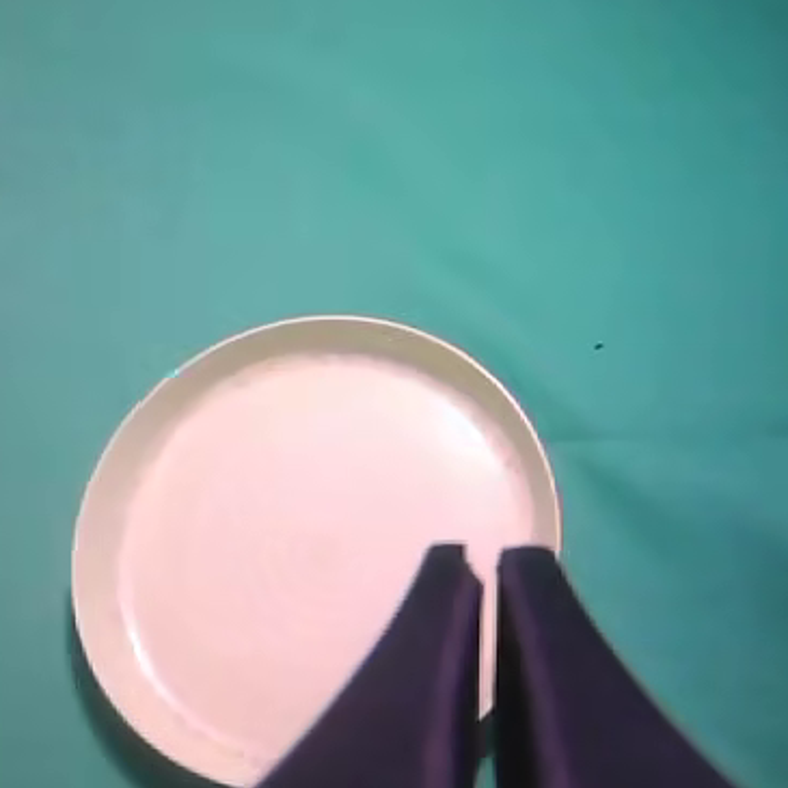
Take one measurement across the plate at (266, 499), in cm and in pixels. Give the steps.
Real span: about 19.1 cm
Edge pixels: (77, 613), (548, 463)
Span in the image = sqrt((548 - 77)^2 + (613 - 463)^2) = 494 px
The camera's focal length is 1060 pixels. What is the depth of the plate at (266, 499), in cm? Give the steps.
Depth = focal length * real span / span in the image = 1060 * 19.1 / 494 = 41.0 cm
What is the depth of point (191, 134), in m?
0.52
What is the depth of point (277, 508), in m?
0.44
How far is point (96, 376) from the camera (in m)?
0.46
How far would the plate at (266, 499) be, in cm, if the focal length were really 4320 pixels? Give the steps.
Depth = focal length * real span / span in the image = 4320 * 19.1 / 494 = 167.0 cm
